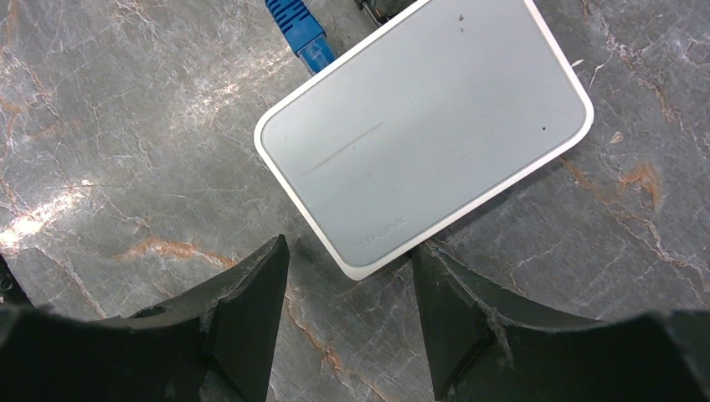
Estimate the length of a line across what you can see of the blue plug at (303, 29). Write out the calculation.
True size: about 1.3 cm
Edge pixels: (286, 40), (317, 21)
Size in the image = sqrt((317 - 286)^2 + (40 - 21)^2) = 36 px
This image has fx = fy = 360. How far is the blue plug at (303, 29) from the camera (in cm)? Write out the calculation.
Distance from the camera = focal length * true size / size in the image = 360 * 1.3 / 36 = 13.0 cm
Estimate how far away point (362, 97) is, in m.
0.122
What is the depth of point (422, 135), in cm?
12.3
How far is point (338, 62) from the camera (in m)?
0.121
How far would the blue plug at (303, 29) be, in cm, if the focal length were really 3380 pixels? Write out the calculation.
Distance from the camera = focal length * true size / size in the image = 3380 * 1.3 / 36 = 122.1 cm
